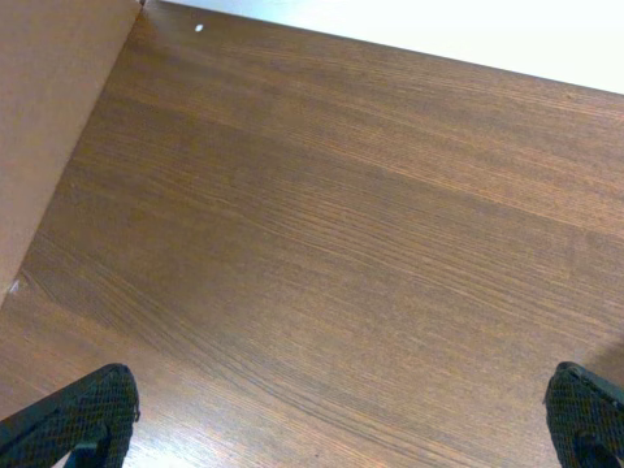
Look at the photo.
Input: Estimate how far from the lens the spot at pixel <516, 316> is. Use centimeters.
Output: about 39.3 cm
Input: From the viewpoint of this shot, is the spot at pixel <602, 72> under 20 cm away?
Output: no
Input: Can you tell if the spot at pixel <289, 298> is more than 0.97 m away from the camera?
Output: no
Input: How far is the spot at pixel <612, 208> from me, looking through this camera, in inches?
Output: about 15.3 in
